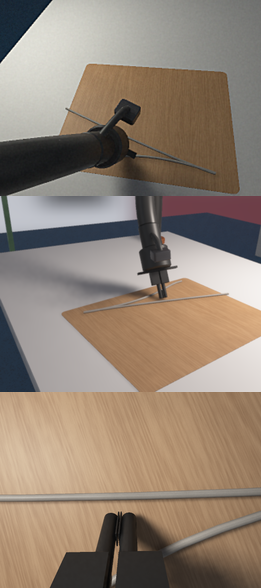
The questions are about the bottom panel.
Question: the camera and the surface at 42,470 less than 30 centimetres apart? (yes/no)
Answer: yes

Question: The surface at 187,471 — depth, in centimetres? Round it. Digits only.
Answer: 11

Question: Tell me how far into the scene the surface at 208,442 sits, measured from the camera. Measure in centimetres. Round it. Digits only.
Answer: 11

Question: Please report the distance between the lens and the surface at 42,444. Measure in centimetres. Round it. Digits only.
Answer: 13

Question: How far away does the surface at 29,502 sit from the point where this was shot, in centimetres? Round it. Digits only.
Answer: 12

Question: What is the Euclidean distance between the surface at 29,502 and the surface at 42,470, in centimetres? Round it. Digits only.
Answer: 3

